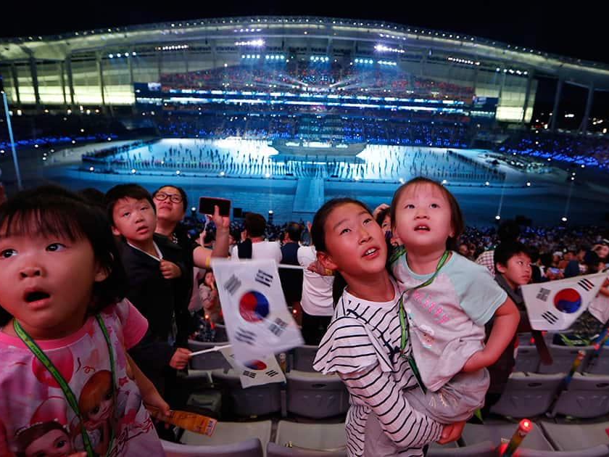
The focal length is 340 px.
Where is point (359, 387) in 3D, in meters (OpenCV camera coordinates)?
(0.16, 0.45, 0.99)

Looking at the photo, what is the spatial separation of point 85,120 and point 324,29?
17.8 meters

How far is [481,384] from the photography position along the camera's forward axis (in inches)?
45.0

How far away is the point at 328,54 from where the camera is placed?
25.9 meters

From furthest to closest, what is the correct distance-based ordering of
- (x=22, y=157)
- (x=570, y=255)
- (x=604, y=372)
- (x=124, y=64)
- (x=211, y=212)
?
(x=124, y=64), (x=22, y=157), (x=570, y=255), (x=604, y=372), (x=211, y=212)

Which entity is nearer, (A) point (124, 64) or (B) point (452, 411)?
(B) point (452, 411)

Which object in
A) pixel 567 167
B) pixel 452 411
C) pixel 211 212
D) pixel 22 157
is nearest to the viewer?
pixel 452 411

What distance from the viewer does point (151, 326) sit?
1.57 m

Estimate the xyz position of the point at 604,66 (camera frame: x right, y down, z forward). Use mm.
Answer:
(18528, -10057, 22590)

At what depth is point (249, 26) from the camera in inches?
885

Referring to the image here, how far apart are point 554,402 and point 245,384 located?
86.2 inches

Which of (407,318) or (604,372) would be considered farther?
(604,372)

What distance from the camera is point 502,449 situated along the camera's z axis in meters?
1.44

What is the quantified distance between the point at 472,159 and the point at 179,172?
58.9 feet

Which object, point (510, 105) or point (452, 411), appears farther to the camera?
point (510, 105)

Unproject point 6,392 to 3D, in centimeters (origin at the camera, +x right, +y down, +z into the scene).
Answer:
(-58, 32, 64)

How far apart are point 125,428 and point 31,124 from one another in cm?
2745

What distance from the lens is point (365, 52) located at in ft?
87.4

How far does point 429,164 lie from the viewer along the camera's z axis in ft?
71.1

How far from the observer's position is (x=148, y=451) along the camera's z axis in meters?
1.03

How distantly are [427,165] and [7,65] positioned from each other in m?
29.3

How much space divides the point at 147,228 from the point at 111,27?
26.6 metres

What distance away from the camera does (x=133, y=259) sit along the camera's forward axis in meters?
1.48
